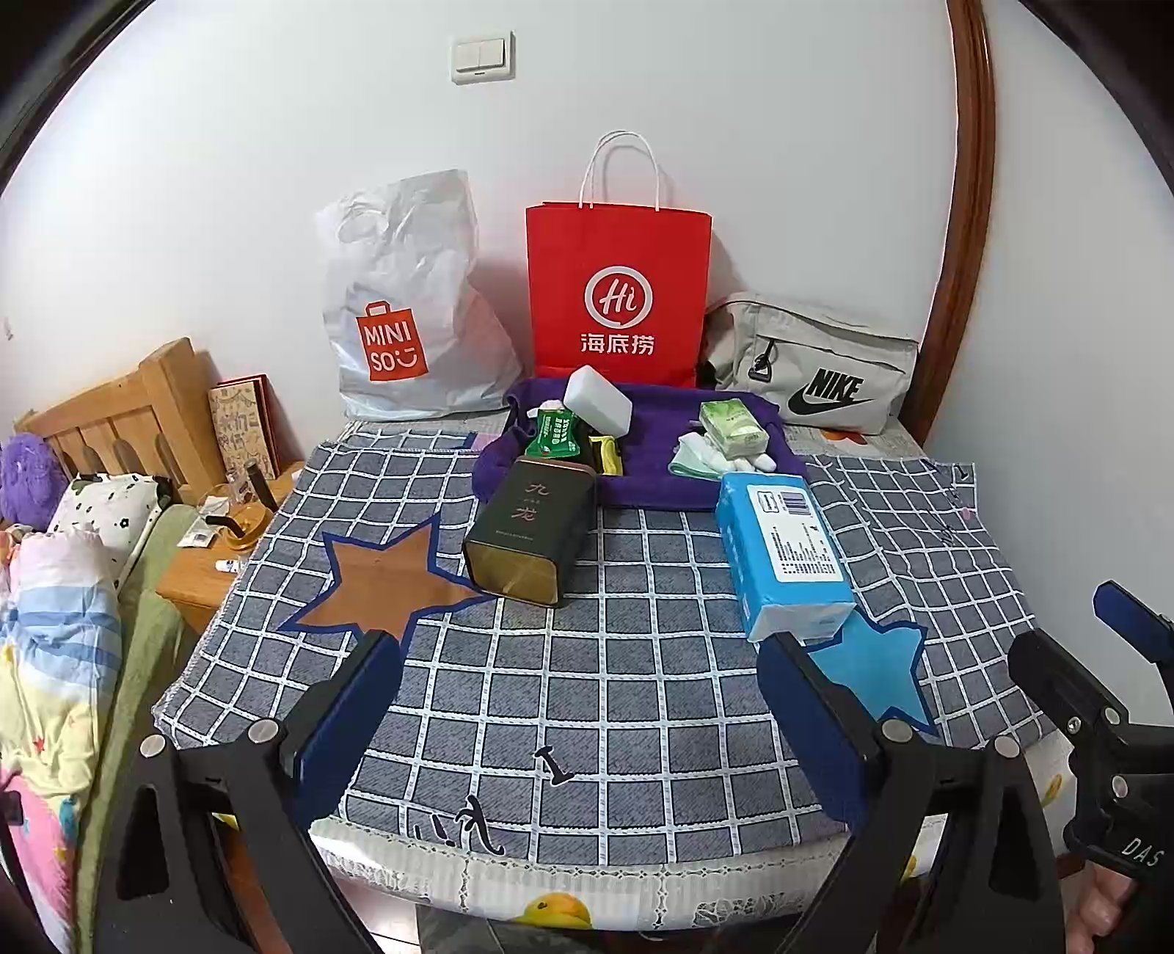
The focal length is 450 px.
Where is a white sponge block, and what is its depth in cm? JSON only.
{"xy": [593, 395], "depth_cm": 48.5}
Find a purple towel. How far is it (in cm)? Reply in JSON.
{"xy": [662, 412], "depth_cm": 59.5}
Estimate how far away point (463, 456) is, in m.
0.523
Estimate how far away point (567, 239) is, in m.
0.475
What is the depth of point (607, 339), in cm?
56.1
